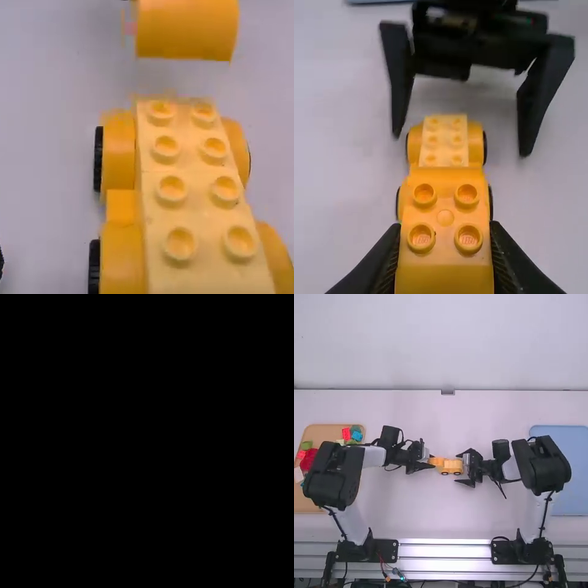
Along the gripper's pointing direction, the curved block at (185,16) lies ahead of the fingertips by 3.9 cm.
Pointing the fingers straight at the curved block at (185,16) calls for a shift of 1.0 cm right and 6.1 cm up.
